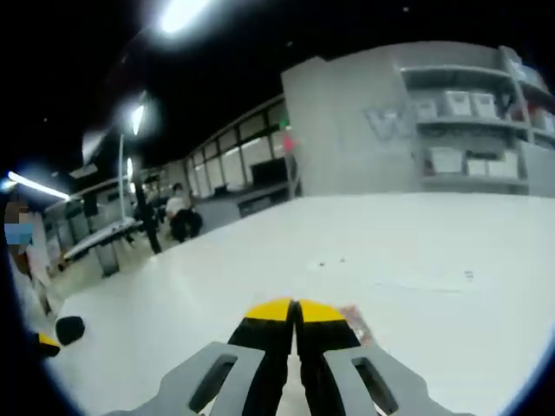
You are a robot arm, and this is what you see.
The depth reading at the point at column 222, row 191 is 2.66 meters.
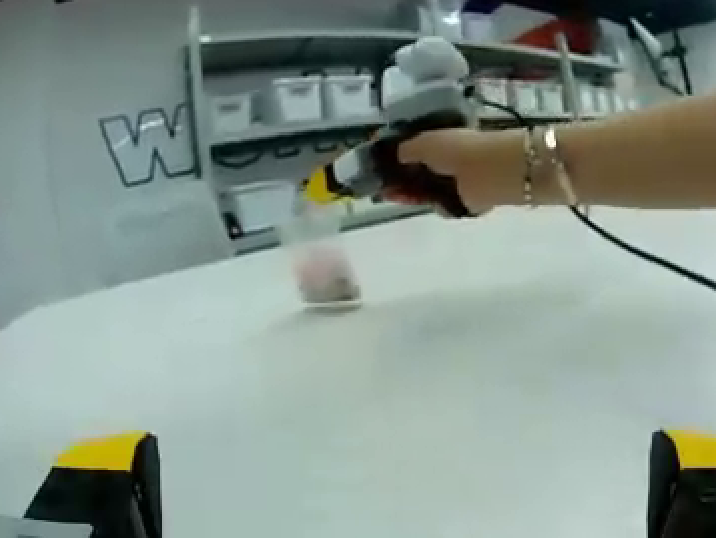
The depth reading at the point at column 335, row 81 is 2.62 meters.
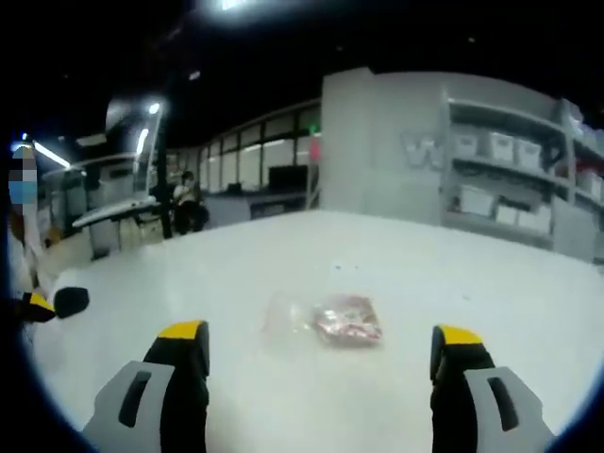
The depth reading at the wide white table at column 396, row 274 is 0.35 meters.
